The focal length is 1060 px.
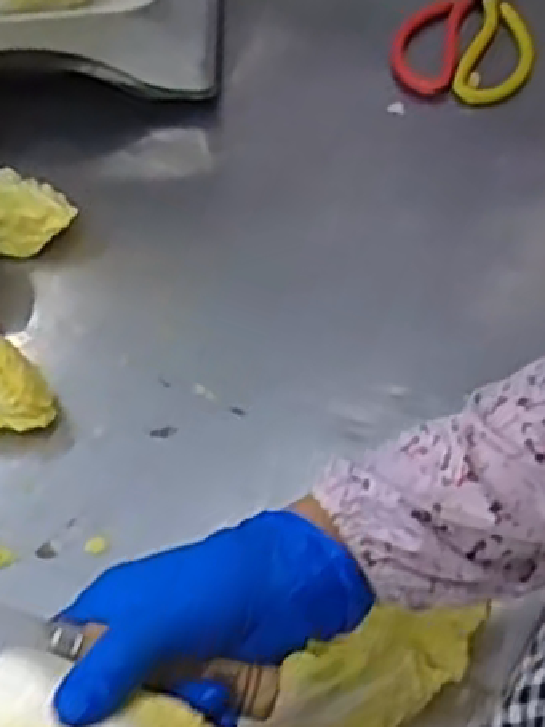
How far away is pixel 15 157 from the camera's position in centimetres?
78.2

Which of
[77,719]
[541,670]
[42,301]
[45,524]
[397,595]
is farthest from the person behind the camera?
[42,301]

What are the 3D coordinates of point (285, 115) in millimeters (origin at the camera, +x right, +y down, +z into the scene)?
(10, -183, 792)

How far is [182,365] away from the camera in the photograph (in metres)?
0.693

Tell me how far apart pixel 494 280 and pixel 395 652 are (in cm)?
27.4

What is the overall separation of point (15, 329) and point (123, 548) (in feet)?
0.623

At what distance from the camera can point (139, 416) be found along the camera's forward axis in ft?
2.208

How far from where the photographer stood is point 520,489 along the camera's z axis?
43.6cm

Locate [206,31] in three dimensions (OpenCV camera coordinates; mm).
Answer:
(-48, -243, 785)

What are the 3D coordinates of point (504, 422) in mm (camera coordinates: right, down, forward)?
(98, 25, 447)

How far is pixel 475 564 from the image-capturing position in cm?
44.7

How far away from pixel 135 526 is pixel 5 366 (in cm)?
12.5

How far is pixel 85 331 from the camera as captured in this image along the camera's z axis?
0.709m

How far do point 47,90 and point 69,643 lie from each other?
0.483m

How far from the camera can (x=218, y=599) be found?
432 millimetres

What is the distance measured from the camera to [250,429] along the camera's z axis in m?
0.662

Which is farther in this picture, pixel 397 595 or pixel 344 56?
pixel 344 56

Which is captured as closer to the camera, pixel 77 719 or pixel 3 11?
pixel 77 719

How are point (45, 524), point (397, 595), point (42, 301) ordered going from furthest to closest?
point (42, 301) → point (45, 524) → point (397, 595)

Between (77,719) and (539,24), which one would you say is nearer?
(77,719)

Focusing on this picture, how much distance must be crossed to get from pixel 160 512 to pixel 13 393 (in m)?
0.114

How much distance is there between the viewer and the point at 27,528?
0.635 meters

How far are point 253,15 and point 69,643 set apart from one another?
598 millimetres
